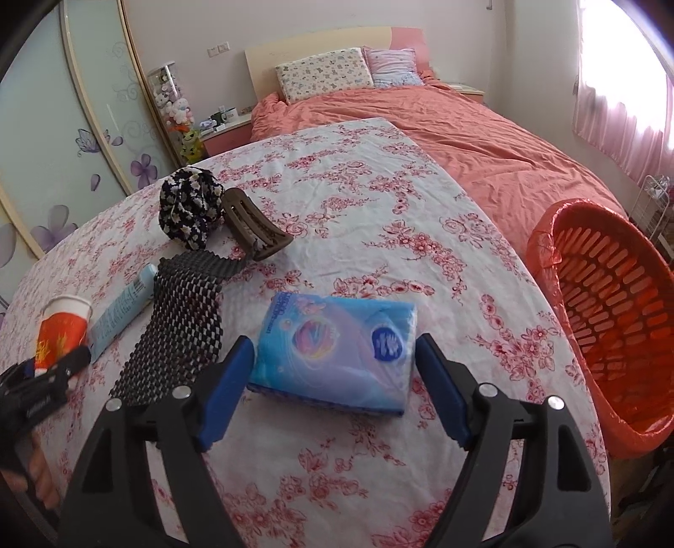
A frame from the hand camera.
d(the table located at x=358, y=189, point x=355, y=335):
15.0 cm
farther from viewpoint the orange slatted basket located at x=543, y=248 vs the table located at x=358, y=189:
The table
camera-to-blue tissue pack located at x=337, y=345 distance:
10.9 cm
